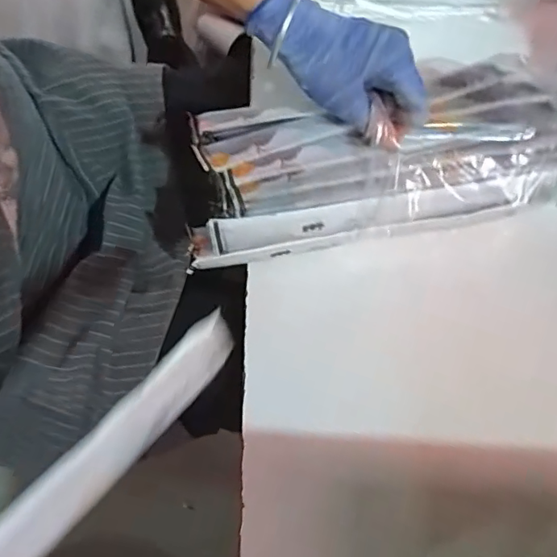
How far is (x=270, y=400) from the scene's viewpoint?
489 millimetres

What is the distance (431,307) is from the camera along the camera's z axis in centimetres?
50.9

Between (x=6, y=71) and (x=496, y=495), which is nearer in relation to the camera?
(x=496, y=495)

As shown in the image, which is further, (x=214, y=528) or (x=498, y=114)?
(x=214, y=528)

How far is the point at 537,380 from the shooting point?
0.477 m

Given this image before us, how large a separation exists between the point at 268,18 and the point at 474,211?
0.697 ft

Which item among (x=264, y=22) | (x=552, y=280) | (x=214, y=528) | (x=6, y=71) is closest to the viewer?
(x=264, y=22)

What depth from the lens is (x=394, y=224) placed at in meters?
0.399

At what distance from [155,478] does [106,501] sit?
0.079m

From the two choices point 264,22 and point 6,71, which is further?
point 6,71

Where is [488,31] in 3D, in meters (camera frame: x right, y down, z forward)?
(0.232, -0.272, 0.547)

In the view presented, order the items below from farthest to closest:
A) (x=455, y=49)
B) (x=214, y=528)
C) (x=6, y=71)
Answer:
(x=214, y=528)
(x=455, y=49)
(x=6, y=71)

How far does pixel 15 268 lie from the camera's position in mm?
362

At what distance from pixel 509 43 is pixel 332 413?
17.47 inches

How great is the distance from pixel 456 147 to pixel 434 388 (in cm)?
23.4

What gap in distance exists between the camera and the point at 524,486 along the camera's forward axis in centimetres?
37.7

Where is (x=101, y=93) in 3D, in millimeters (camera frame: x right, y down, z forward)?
(-165, -173, 471)

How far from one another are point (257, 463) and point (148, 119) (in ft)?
1.081

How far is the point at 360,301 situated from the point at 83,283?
26.4 centimetres

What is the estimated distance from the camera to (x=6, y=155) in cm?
37.3

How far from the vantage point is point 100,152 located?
18.59 inches

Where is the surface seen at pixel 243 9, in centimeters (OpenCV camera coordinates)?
(-2.4, -18.0, 33.4)

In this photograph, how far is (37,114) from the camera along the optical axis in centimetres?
44.5
